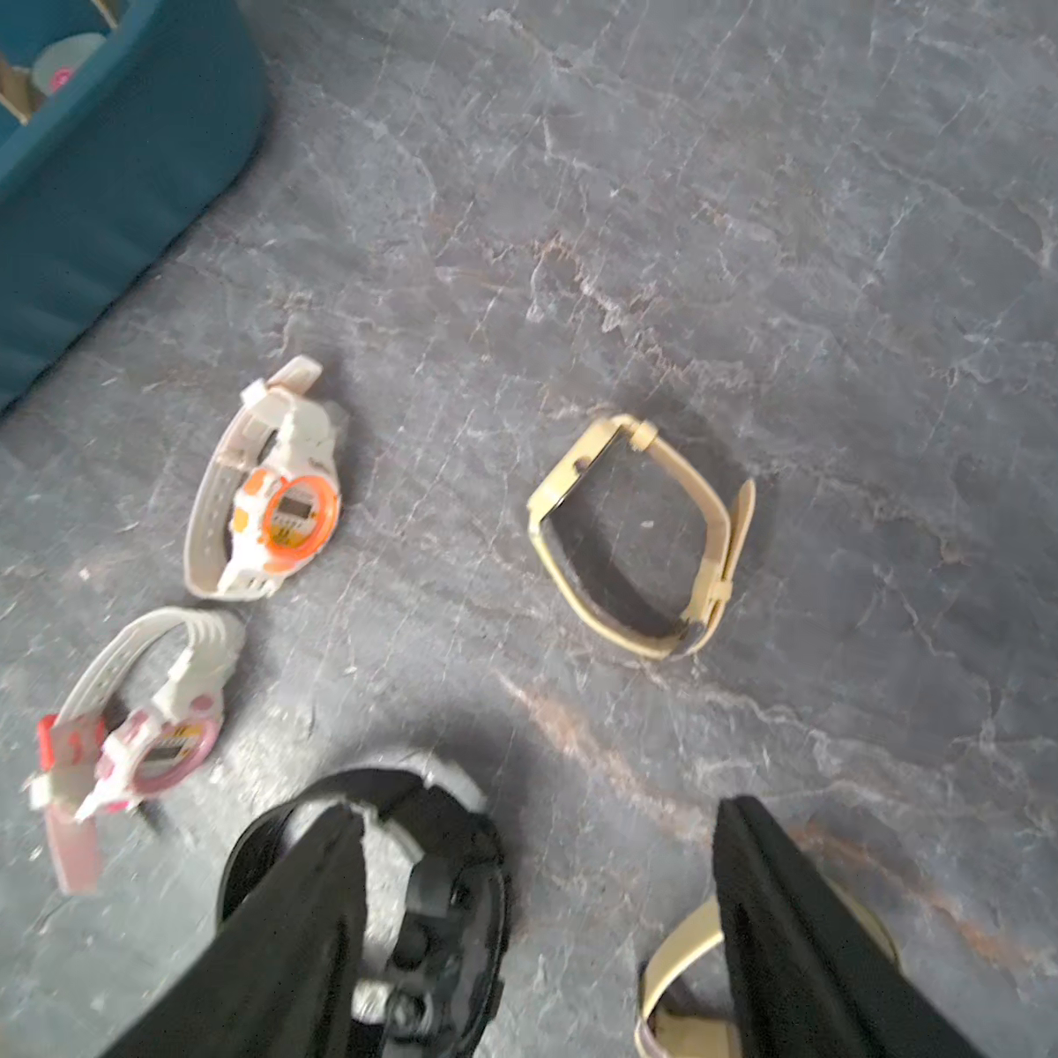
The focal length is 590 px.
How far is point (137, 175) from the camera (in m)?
0.174
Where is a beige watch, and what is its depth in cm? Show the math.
Pixel: (727, 523)
Endpoints: (542, 483), (731, 588)
Span in pixels = √((731 - 542)² + (588 - 483)²) = 216 px
Physical span ≈ 6.2 cm
Depth = focal length × physical span / span in pixels = 590 × 6.2 / 216 = 16.9 cm
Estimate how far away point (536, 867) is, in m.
0.185
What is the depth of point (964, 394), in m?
0.188
